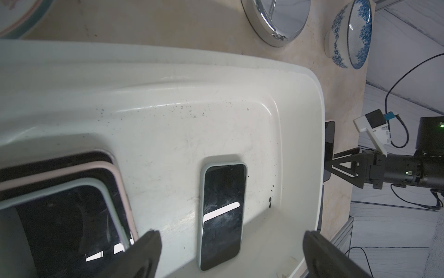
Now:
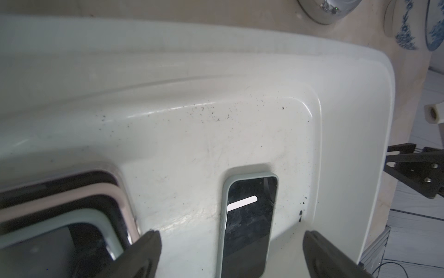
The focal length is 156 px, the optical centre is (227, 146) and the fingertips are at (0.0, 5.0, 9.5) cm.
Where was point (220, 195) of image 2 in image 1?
[198, 180]
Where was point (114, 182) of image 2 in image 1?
[110, 162]
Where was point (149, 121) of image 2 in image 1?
[139, 115]
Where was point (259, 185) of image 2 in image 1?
[231, 171]
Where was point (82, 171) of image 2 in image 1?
[84, 151]
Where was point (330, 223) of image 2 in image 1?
[294, 208]
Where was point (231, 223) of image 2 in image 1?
[208, 204]
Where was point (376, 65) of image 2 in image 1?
[304, 77]
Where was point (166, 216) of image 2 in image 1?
[152, 196]
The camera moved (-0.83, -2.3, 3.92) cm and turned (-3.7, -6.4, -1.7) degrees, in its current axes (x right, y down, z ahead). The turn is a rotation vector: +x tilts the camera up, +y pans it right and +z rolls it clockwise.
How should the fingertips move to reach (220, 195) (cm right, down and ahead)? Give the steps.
Same point in image 1: (198, 180)
Lens distortion: small
Without the rotation = (198, 180) rotated by (3.7, 6.4, 1.7) degrees = (215, 169)
Parallax in y = 169 - 195 = -26 px
Pixels from centre = 169 - 146 = 23 px
Depth = (focal length × move down - pixels from centre × move ahead) / parallax = (156 × (-2.3) - 23 × 3.92) / (-26) = (-358.8 - 90.16) / (-26) = -448.96 / (-26) = 17.3 cm
Right of the camera ≈ -0.7 cm
Down from the camera ≈ 5.1 cm
Offset = (right, down, depth) - fingertips = (-0.7, 5.1, 17.3) - (0.0, 5.0, 9.5) = (-0.7, 0.1, 7.8) cm
Between the fingers? no
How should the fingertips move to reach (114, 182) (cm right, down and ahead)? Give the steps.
Same point in image 1: (110, 162)
Lens distortion: small
Without the rotation = (110, 162) rotated by (3.7, 6.4, 1.7) degrees = (135, 148)
Parallax in y = 148 - 182 = -34 px
Pixels from centre = 148 - 146 = 2 px
Depth = (focal length × move down - pixels from centre × move ahead) / parallax = (156 × (-2.3) - 2 × 3.92) / (-34) = (-358.8 - 7.84) / (-34) = -366.64 / (-34) = 10.8 cm
Right of the camera = (x - centre x) × depth / focal length = (114 - 227) × 10.8 / 156 = -7.8 cm
Down from the camera = (y - centre y) × depth / focal length = (182 - 146) × 10.8 / 156 = 2.5 cm
Offset = (right, down, depth) - fingertips = (-7.8, 2.5, 10.8) - (0.0, 5.0, 9.5) = (-7.8, -2.5, 1.3) cm
Between the fingers? no
